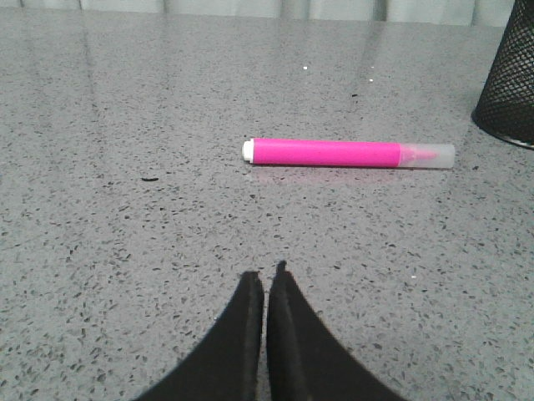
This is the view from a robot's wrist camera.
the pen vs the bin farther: The bin.
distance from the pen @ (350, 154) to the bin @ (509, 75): 14.5 centimeters.
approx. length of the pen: 13.4 centimeters.
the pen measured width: 1.5 centimeters.
